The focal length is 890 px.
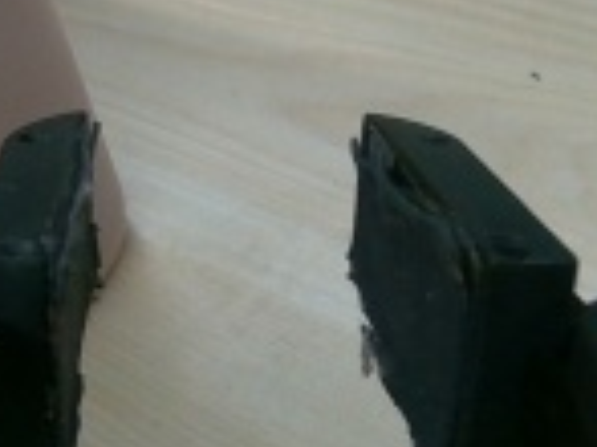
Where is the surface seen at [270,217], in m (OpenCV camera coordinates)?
(-0.008, -0.002, 0.233)

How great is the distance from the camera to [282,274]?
22.4cm

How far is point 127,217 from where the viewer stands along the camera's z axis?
235 millimetres

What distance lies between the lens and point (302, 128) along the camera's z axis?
24.7cm

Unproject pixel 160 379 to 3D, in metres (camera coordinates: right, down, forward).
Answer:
(-0.033, 0.037, 0.211)

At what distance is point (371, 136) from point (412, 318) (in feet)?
0.07

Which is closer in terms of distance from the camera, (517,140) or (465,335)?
(465,335)

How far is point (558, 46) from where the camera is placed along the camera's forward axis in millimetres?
257

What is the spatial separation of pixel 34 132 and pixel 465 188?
0.04 meters

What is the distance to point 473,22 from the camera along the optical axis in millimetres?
263

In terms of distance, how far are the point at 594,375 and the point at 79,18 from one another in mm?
237

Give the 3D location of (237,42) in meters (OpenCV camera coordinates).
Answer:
(-0.019, -0.055, 0.265)

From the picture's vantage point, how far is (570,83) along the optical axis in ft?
0.82

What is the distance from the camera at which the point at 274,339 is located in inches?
8.48

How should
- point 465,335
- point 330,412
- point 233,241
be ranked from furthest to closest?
point 233,241
point 330,412
point 465,335

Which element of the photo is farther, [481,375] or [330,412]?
[330,412]

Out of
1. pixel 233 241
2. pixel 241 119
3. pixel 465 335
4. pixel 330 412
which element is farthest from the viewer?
pixel 241 119

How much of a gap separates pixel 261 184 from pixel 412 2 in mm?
77

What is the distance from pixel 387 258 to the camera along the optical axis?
0.311 ft

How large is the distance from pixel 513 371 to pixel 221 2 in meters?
0.22

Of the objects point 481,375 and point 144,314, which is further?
point 144,314

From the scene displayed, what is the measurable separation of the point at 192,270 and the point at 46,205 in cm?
14.8

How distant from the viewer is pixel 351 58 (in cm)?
25.9
